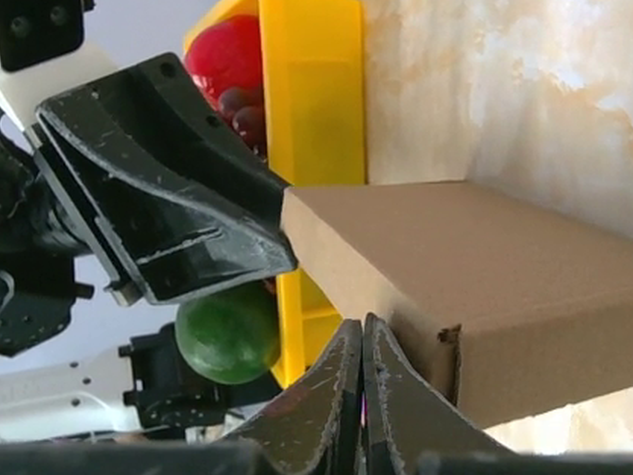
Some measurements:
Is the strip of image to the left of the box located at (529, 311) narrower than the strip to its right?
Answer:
No
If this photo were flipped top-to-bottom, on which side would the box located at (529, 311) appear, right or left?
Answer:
Right
